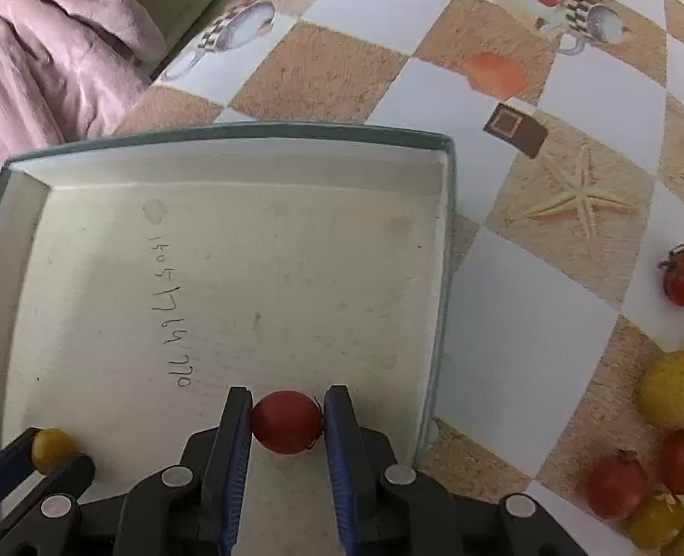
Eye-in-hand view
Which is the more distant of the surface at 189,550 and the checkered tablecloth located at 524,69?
the checkered tablecloth located at 524,69
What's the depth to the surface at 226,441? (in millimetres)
about 87 millimetres
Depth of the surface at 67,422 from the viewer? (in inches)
about 5.5 inches
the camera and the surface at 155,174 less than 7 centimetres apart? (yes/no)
no
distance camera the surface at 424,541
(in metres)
about 0.060 metres
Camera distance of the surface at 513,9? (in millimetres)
about 166 millimetres
